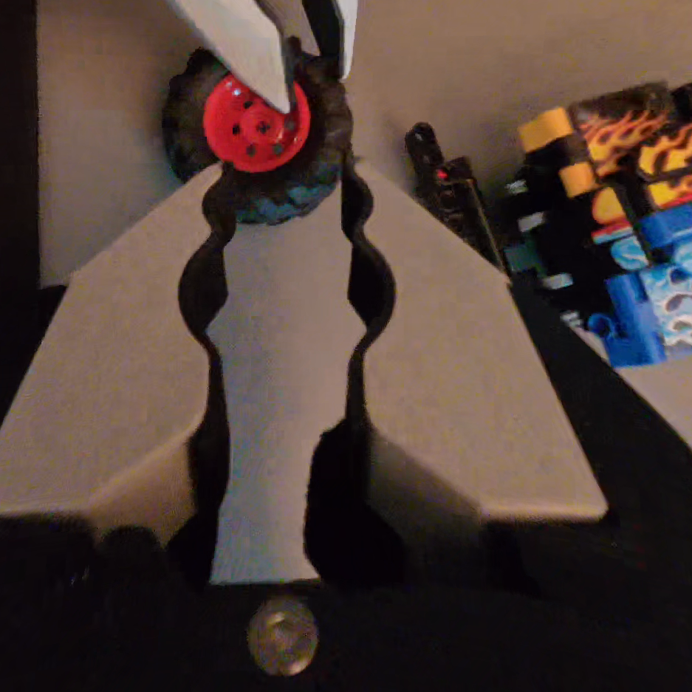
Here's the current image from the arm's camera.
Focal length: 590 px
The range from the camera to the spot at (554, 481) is 73 millimeters.
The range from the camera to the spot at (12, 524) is 63 millimeters.
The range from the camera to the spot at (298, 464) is 187 millimeters.
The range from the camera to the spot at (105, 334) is 82 millimeters.
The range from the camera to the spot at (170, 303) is 88 millimeters.
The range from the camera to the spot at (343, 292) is 194 millimeters.
